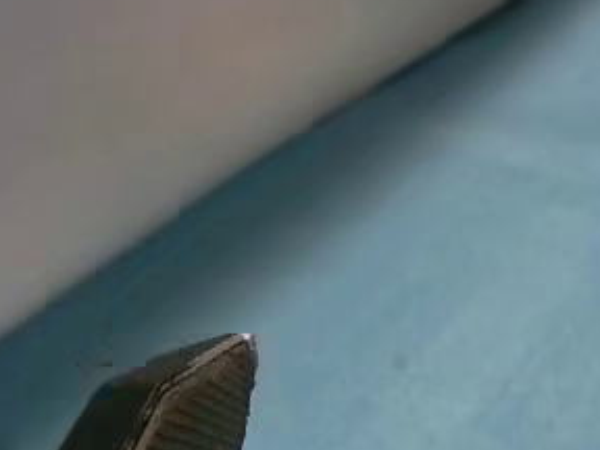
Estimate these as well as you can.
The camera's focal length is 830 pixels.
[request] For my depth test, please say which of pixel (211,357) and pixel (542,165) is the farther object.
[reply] Pixel (542,165)
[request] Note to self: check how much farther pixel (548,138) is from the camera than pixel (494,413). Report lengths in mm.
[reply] 125mm
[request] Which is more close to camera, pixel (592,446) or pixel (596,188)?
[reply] Pixel (592,446)
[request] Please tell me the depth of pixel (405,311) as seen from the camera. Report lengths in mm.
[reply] 361mm
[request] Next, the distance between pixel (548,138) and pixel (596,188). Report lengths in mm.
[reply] 52mm
